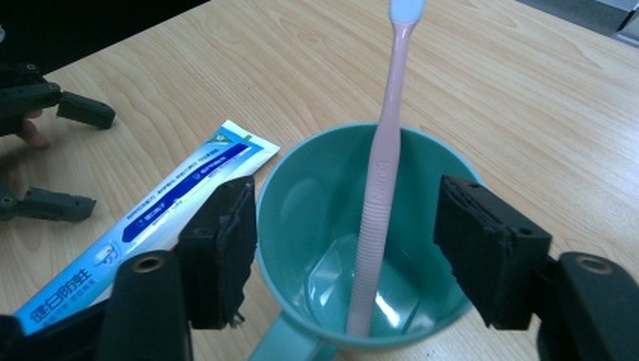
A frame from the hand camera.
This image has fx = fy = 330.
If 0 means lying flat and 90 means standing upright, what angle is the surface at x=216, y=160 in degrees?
18
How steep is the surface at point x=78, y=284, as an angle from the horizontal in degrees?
14
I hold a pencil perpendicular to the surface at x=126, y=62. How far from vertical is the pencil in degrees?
0
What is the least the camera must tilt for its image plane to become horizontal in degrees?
34
